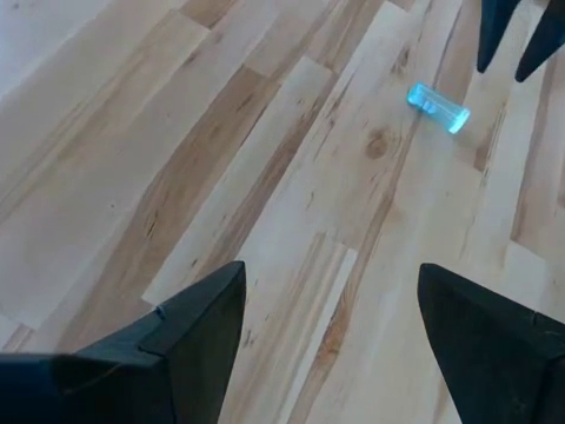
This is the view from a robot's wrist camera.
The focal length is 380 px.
Input: Give me the depth of the spot at pixel column 390, row 141. (Unit: cm)
Output: 37.1 cm.
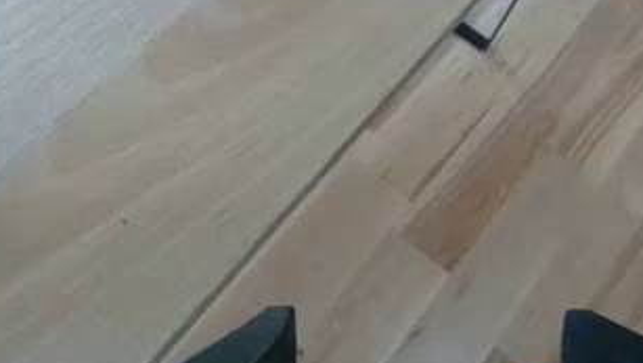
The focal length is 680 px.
Input: Give me the depth of the spot at pixel column 107, row 171. (Unit: cm)
Output: 23.7 cm.
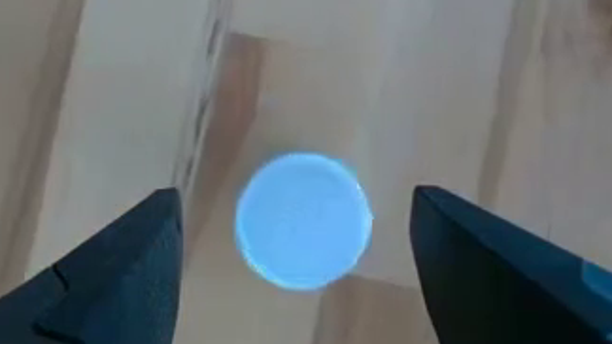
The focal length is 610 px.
Input: Give me the depth of the spot at pixel column 450, row 133. (Unit: cm)
Output: 18.3 cm.
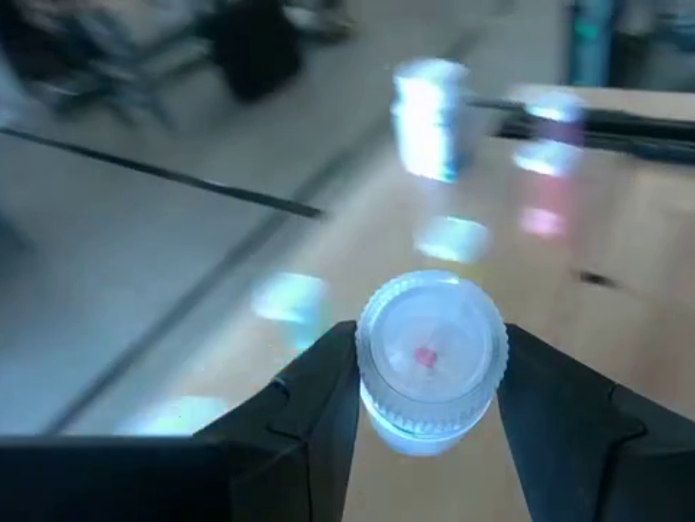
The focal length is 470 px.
Input: Give me the depth of the spot at pixel column 77, row 244. (Unit: cm)
Output: 245.2 cm.
